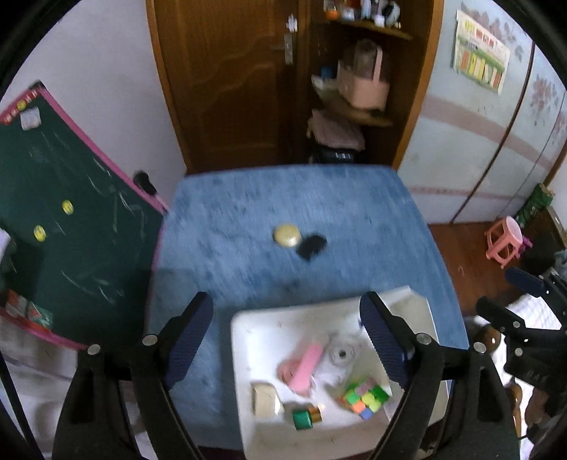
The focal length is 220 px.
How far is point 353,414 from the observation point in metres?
0.250

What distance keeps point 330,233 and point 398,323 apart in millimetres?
392

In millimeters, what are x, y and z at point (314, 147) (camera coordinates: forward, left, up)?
(1235, -185, 497)

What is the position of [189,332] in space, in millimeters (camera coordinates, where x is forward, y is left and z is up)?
(79, 40, -43)

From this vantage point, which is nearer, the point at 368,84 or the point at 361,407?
the point at 361,407

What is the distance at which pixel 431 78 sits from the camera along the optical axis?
52.0 cm

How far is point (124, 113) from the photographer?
693 mm

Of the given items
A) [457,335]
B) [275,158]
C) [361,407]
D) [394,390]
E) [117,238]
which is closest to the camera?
[361,407]

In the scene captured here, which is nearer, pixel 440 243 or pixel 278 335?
pixel 278 335

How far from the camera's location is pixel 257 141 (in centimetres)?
143.1

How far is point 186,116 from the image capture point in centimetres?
120.4

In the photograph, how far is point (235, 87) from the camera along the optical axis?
1093 millimetres

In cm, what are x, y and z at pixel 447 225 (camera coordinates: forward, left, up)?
(130.6, -123.9, 4.1)

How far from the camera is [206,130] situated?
1314 millimetres

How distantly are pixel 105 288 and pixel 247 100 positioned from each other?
1.254 metres

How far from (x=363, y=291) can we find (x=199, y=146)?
1463mm

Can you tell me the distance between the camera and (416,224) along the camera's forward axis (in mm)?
477

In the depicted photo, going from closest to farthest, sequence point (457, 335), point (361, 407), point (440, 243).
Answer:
point (361, 407) → point (457, 335) → point (440, 243)

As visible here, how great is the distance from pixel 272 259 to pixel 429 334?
0.324 meters

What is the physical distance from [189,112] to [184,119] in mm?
64

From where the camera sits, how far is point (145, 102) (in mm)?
845

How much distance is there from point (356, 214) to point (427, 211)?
3.379 feet

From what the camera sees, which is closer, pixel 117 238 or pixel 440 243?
pixel 117 238
